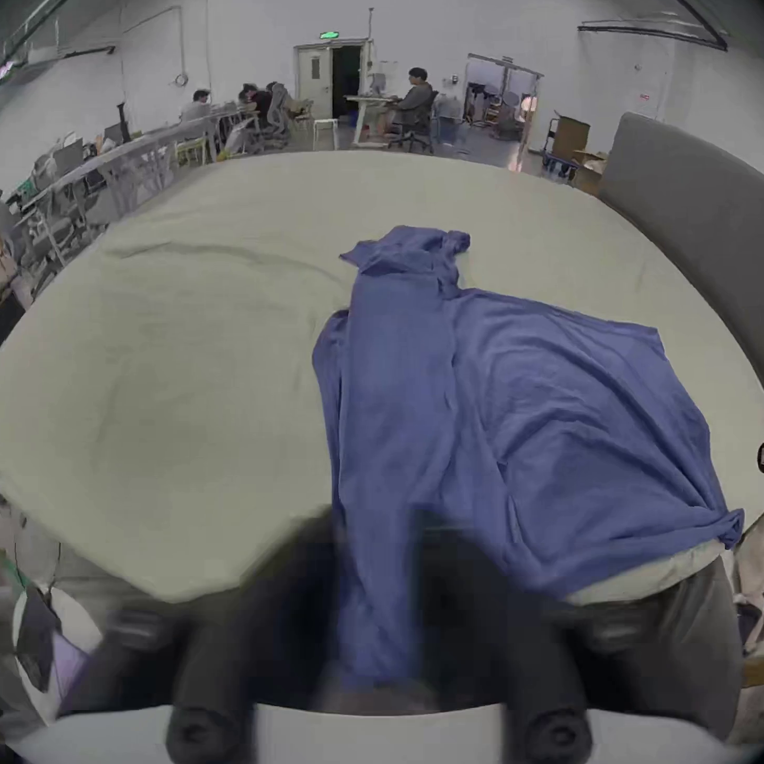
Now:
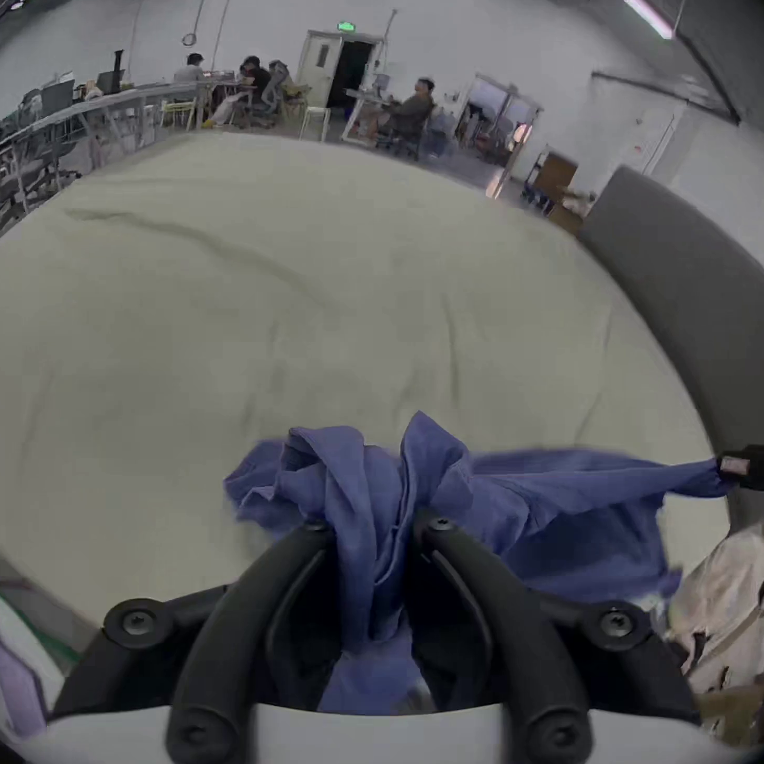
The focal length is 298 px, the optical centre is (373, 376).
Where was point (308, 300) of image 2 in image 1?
[345, 288]
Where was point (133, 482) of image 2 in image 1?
[198, 465]
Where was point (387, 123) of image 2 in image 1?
[395, 120]
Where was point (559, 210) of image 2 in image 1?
[582, 174]
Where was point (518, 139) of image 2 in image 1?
[527, 110]
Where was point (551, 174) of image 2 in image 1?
[565, 139]
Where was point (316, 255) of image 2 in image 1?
[347, 249]
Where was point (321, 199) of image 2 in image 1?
[343, 200]
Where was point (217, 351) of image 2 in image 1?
[268, 343]
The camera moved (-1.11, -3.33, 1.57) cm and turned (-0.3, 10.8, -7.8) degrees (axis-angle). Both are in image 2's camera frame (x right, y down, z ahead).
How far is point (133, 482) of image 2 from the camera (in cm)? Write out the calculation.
In image 1: (198, 465)
Lens distortion: too large to triangulate
Depth ~ 18.3 cm
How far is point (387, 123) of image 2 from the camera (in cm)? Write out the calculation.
In image 1: (395, 120)
Lens distortion: too large to triangulate
Depth ~ 300.6 cm
